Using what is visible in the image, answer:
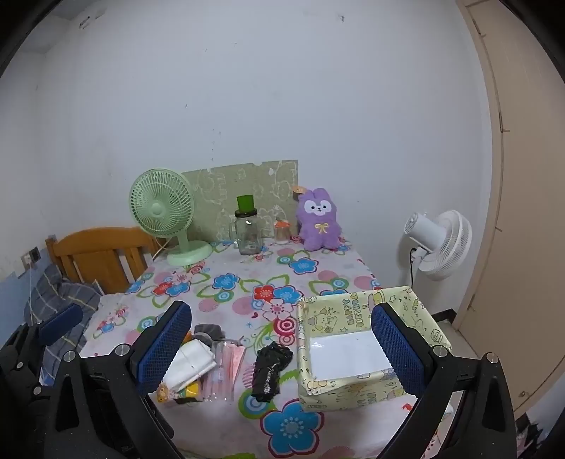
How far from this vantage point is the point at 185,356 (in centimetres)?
28.1

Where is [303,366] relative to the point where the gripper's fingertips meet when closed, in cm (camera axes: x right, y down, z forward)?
(2.5, 10.4, 8.8)

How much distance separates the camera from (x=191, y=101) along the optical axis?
24.78 inches

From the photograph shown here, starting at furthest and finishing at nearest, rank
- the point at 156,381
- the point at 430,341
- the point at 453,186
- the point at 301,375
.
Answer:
1. the point at 453,186
2. the point at 430,341
3. the point at 301,375
4. the point at 156,381

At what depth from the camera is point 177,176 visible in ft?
1.77

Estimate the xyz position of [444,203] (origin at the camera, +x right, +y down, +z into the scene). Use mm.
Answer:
(771, -184, 805)

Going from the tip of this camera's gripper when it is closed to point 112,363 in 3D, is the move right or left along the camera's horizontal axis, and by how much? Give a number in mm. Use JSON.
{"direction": "left", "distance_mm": 83}

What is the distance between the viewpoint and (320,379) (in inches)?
11.04

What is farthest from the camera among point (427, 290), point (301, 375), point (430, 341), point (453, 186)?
point (427, 290)

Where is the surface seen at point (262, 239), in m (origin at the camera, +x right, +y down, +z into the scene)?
(-0.068, -0.011, 0.833)

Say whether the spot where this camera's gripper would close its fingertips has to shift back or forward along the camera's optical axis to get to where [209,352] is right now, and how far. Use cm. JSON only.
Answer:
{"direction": "forward", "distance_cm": 16.4}

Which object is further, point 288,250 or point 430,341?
point 288,250

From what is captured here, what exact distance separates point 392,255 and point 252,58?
1003 millimetres

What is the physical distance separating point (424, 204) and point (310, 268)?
2.098ft

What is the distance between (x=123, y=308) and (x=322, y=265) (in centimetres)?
58.3

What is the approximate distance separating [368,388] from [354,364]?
0.10 meters

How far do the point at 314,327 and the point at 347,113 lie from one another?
0.72 metres

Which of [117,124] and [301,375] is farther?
[117,124]

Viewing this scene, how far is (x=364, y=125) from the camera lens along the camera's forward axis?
2.251ft

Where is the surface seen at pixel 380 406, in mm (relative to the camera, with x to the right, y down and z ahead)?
(143, 236, 222)

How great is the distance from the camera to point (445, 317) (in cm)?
112.1

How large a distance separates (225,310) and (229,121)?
0.62m

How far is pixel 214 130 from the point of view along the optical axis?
0.68 metres

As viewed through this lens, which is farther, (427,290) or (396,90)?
(427,290)

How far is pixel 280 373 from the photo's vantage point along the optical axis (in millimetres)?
308

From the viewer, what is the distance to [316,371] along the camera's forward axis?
29.5cm

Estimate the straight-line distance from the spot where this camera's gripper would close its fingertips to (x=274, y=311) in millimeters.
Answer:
342
